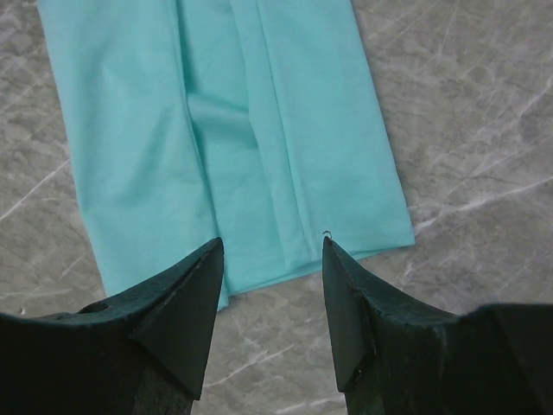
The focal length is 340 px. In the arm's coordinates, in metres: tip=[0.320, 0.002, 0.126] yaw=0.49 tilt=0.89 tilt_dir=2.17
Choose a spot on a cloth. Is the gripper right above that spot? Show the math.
Cloth: at (223, 118)
Spot straight below the gripper: (299, 231)
Offset right in the image: about -0.057 m
Offset up in the image: about 0.087 m
Image right, in the arm's axes = (cos(yaw), sin(yaw)) = (cos(0.49), sin(0.49)) = (0.882, 0.471)
Image up, in the arm's axes = (-sin(yaw), cos(yaw)) = (-0.471, 0.882)
Move = offset right * image right + offset up * image up = -0.057 * (0.882, 0.471) + 0.087 * (-0.471, 0.882) = (-0.091, 0.050) m
Target = tip + move = (0.320, 0.002) + (-0.091, 0.050) = (0.229, 0.052) m
Distance to move = sqrt((-0.091)^2 + 0.050^2) = 0.104 m
Lined up (within 0.02 m)? 0.104 >= 0.02, so no
